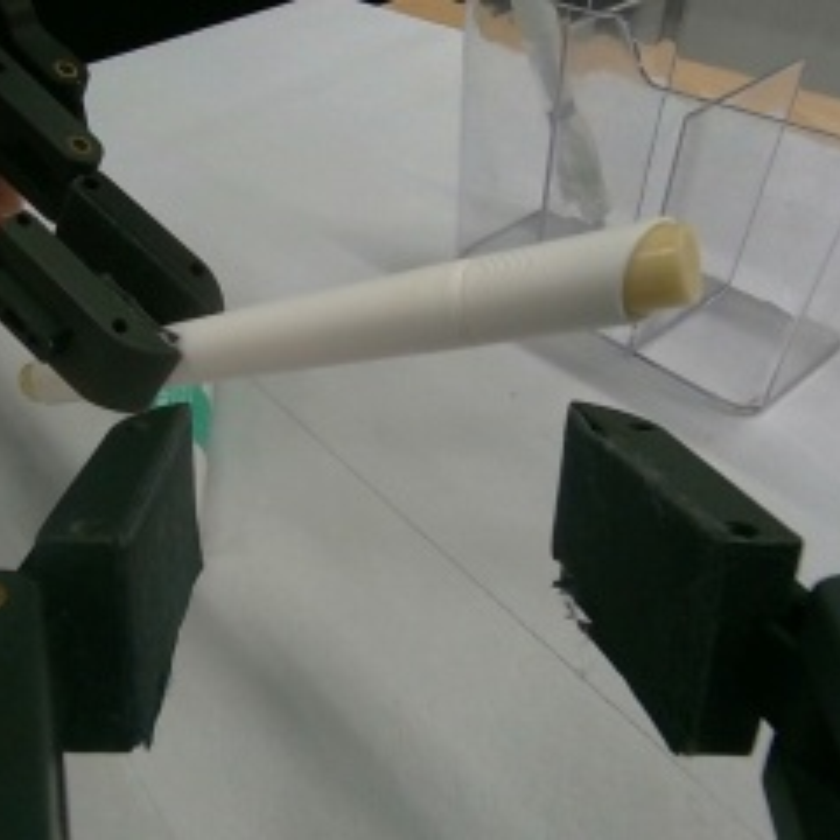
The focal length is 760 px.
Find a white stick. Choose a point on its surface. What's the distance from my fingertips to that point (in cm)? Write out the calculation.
Where the fingertips would meet: at (370, 463), depth: about 11.2 cm
White stick: at (411, 316), depth: about 11.7 cm
Forward = object depth - fingertip depth = 11.7 - 11.2 = 0.5 cm
Right of the fingertips: about 0.7 cm
Down from the fingertips: about -2.2 cm
Straight-line distance = sqrt(forward^2 + right^2 + down^2) = sqrt(0.5^2 + 0.7^2 + (-2.2)^2) = 2.4 cm
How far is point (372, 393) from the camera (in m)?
0.250
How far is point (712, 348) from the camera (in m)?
0.226
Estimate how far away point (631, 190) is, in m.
0.221
